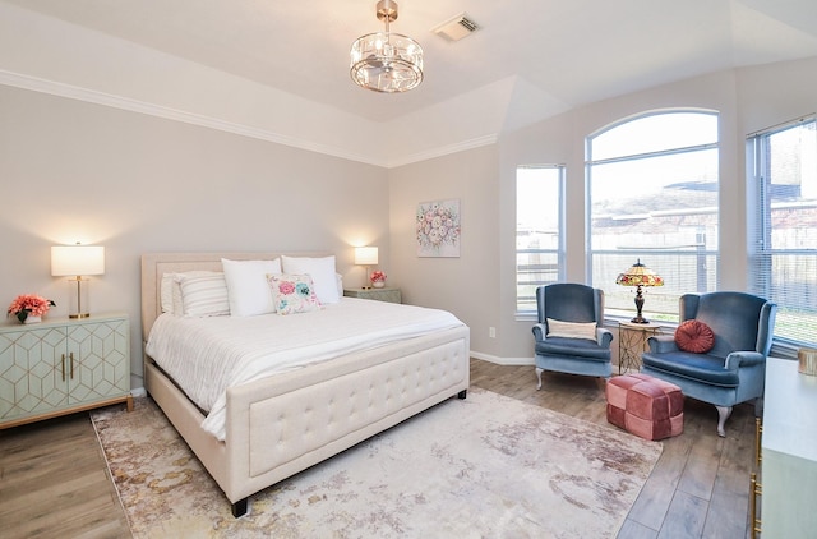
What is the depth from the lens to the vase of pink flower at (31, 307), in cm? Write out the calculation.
Edges: (9, 306), (56, 306)
Real span across the line of sight ≈ 32.9 cm
Apparent span = 56 − 9 = 47 px
Focal length ≈ 360 px
Depth = focal length × real span / apparent span = 360 × 32.9 / 47 = 252.0 cm
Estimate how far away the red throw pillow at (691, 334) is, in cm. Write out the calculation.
Edges: (673, 337), (715, 337)
Real span across the line of sight ≈ 33.7 cm
Apparent span = 715 − 673 = 42 px
Depth = focal length × real span / apparent span = 360 × 33.7 / 42 = 288.9 cm
